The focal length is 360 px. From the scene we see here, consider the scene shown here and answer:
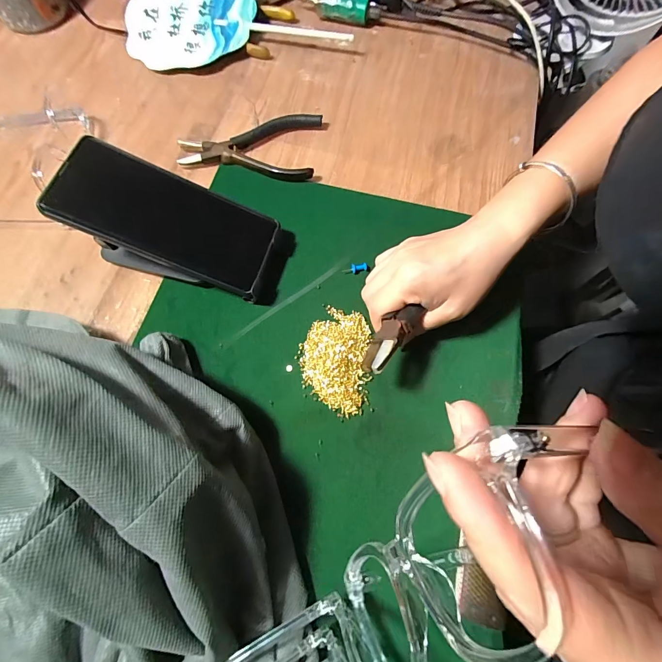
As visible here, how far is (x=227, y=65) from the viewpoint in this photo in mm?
411

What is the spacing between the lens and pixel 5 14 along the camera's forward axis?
0.42 m

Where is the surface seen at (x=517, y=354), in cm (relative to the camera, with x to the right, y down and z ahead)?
(15.1, 1.9, 28.7)

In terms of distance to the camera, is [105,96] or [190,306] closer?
[190,306]

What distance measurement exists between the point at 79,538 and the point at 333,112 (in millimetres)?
421

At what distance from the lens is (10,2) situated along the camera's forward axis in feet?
1.34

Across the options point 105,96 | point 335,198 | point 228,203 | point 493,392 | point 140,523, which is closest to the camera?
point 140,523

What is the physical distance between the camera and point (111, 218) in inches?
10.64

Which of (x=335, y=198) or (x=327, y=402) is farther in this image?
(x=335, y=198)

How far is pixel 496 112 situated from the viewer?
15.32 inches

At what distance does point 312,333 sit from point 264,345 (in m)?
0.04

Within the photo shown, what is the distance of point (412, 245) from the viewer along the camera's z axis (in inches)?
10.20

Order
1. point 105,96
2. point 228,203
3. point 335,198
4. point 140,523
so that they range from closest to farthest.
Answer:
1. point 140,523
2. point 228,203
3. point 335,198
4. point 105,96

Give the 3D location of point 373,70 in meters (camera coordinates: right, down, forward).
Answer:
(0.050, -0.305, 0.415)

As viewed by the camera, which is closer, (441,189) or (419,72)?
(441,189)

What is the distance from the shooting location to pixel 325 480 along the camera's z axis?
260 mm

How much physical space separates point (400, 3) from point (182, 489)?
550 millimetres

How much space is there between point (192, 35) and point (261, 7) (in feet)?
0.30

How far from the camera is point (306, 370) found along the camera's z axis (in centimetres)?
28.7

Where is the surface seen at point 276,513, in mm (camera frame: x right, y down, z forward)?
(-37, 125, 243)

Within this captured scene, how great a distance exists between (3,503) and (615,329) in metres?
0.44

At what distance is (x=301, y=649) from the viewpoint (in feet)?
0.69

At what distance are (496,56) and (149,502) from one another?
545 millimetres
